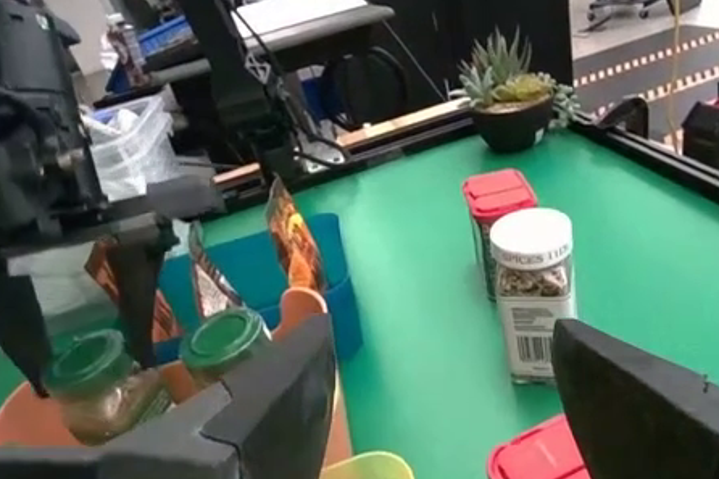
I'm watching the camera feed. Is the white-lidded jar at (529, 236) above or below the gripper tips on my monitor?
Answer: Above
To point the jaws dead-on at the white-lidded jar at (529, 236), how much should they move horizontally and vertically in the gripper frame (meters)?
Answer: Right 0.062 m; down 0.039 m
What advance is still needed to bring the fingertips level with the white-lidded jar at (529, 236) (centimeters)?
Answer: 17.6 cm
